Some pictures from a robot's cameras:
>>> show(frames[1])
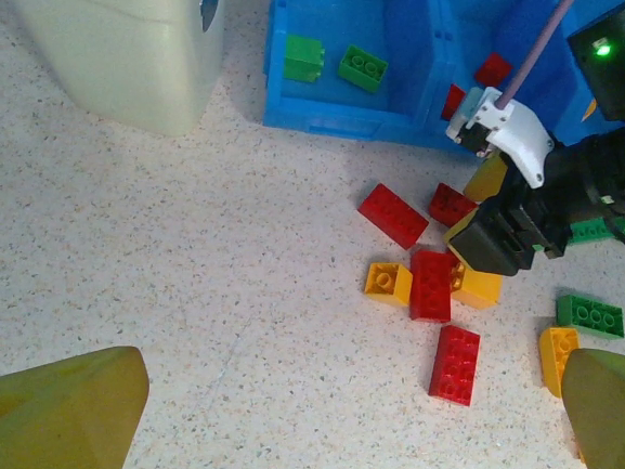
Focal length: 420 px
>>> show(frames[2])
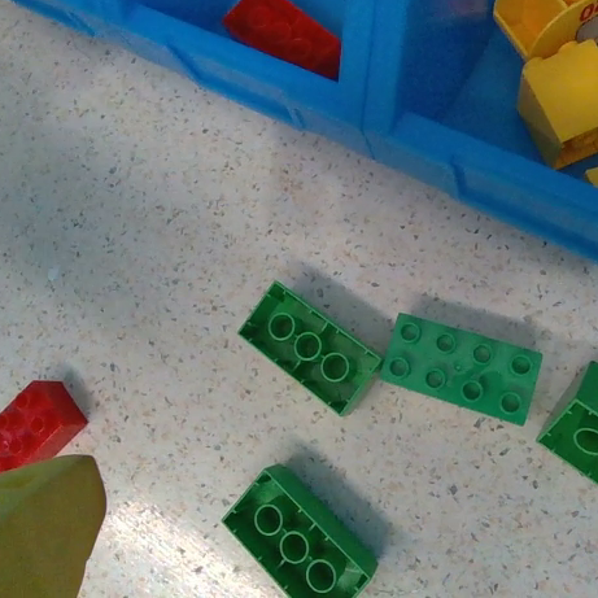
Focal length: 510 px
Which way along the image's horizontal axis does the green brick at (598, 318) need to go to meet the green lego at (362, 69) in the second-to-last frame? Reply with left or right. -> left
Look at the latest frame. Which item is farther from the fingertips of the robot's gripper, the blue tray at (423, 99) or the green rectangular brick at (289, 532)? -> the blue tray
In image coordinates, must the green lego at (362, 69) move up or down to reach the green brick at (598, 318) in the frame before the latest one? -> down
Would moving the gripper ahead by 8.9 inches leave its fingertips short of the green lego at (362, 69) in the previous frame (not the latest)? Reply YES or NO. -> YES
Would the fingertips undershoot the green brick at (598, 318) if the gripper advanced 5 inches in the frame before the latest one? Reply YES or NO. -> YES
